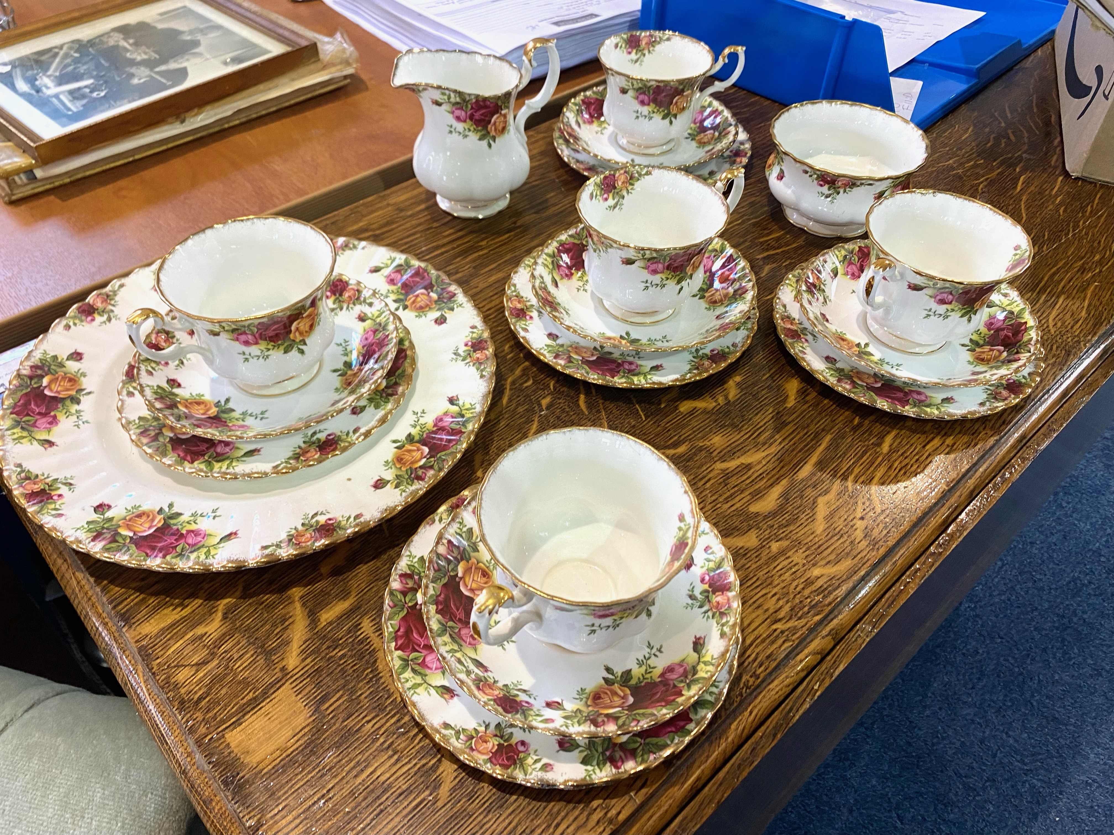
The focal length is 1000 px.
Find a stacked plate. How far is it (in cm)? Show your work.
Pixel: (547, 680)
Edge pixels: (383, 640), (724, 687)
Size in pixels = sqrt((724 - 383)^2 + (687 - 640)^2) = 344 px
Physical size: about 13.6 cm
Distance from the camera = focal length * physical size / size in pixels = 1000 * 13.6 / 344 = 39.5 cm
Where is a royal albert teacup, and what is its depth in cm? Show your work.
Pixel: (580, 537)
Edge pixels: (494, 641), (652, 448)
Size in pixels = sqrt((652 - 494)^2 + (641 - 448)^2) = 249 px
Physical size: about 10.4 cm
Distance from the camera = focal length * physical size / size in pixels = 1000 * 10.4 / 249 = 41.8 cm
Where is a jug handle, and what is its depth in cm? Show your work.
Pixel: (545, 88)
Edge pixels: (523, 142), (548, 38)
Size in pixels = sqrt((548 - 523)^2 + (142 - 38)^2) = 107 px
Physical size: about 6.8 cm
Distance from the camera = focal length * physical size / size in pixels = 1000 * 6.8 / 107 = 63.6 cm
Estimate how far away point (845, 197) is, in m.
0.610
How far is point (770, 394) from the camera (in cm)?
54.4
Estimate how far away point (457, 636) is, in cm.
40.0
